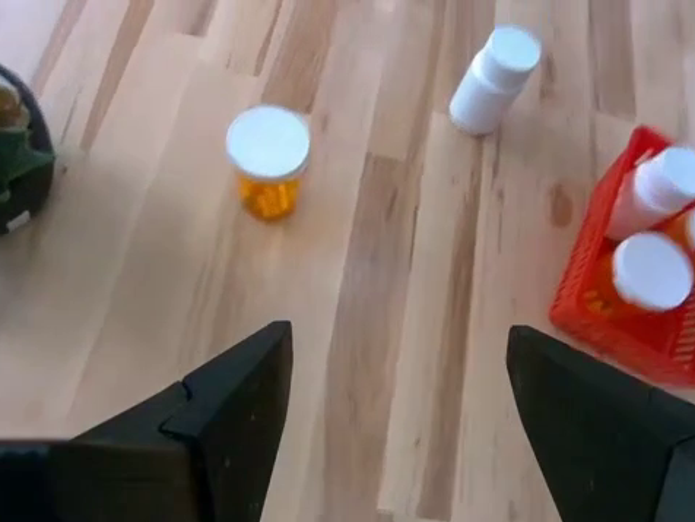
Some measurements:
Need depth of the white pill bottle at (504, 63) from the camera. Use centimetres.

30 centimetres

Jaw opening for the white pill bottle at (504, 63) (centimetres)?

4 centimetres

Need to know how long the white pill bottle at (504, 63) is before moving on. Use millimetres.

77 millimetres

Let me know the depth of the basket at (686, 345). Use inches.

12 inches

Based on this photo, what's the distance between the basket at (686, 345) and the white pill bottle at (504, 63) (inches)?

9 inches

